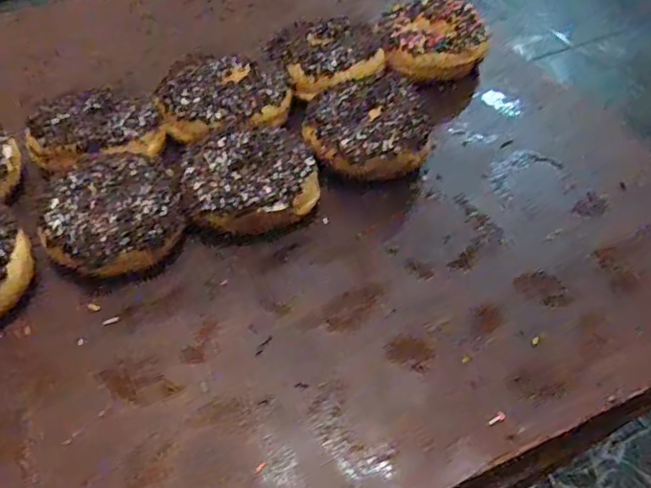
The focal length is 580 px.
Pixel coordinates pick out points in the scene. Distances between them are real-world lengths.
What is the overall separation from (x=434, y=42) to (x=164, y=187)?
10.33 inches

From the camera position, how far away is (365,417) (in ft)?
1.00

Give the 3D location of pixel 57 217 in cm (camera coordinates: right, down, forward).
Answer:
(-16.3, -1.6, 35.2)

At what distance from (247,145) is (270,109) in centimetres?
5.1

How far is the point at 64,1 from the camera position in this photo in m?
1.60

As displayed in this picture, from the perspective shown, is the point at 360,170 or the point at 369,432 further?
the point at 360,170

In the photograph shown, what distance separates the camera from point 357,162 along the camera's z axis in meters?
0.40

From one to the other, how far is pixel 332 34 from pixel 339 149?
14.6 cm

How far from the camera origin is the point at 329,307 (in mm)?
351

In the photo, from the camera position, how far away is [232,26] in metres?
1.69

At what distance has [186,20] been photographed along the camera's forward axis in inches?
66.43

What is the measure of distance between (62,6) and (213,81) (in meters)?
1.42

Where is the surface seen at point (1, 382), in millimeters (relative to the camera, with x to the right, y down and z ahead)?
(-181, 77, 319)

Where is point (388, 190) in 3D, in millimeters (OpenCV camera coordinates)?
(43, -36, 402)

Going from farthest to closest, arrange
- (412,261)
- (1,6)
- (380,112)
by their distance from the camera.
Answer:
1. (1,6)
2. (380,112)
3. (412,261)

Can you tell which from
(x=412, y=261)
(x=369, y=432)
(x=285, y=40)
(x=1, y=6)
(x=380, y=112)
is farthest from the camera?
(x=1, y=6)

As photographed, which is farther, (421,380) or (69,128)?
(69,128)

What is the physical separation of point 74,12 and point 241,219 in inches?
60.53

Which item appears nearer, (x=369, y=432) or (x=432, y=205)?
(x=369, y=432)

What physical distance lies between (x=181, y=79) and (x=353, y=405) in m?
0.28

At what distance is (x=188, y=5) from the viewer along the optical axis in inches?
65.71

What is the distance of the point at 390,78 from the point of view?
0.45 m

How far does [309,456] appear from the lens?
0.960 ft
